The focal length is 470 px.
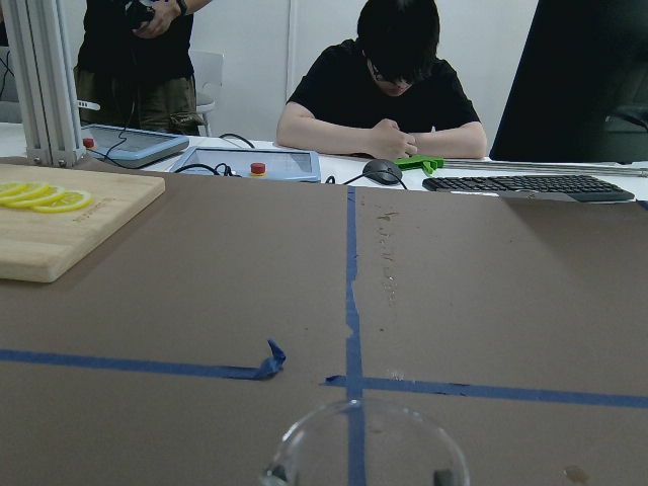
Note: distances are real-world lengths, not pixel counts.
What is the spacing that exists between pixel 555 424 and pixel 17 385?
1.017ft

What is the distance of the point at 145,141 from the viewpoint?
1.098 metres

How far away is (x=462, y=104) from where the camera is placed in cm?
131.1

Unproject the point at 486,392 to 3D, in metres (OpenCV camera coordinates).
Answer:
(0.100, 0.093, 0.290)

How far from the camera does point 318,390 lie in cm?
28.2

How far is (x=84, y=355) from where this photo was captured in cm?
29.6

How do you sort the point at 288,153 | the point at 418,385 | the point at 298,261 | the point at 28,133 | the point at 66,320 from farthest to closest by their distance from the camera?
the point at 288,153 > the point at 28,133 > the point at 298,261 > the point at 66,320 > the point at 418,385

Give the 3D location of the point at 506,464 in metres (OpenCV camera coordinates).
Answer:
(0.094, 0.115, 0.241)

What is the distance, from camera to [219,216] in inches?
20.45

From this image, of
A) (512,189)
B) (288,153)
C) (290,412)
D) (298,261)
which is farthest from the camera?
(288,153)

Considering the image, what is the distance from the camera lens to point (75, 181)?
0.539 m

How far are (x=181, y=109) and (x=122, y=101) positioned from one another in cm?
19.2

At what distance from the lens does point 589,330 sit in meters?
0.360

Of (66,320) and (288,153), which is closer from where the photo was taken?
(66,320)

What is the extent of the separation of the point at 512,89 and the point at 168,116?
126.7 centimetres

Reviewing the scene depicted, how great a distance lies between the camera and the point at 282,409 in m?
0.266

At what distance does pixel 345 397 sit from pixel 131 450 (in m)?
0.118

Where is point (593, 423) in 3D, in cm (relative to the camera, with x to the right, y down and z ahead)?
(15.6, 10.6, 27.1)

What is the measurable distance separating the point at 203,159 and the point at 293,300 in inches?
27.75

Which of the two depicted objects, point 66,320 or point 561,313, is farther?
point 561,313

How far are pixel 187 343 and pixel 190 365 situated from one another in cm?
2.3

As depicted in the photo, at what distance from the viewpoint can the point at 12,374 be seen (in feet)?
0.907

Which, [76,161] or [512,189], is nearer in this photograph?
[76,161]
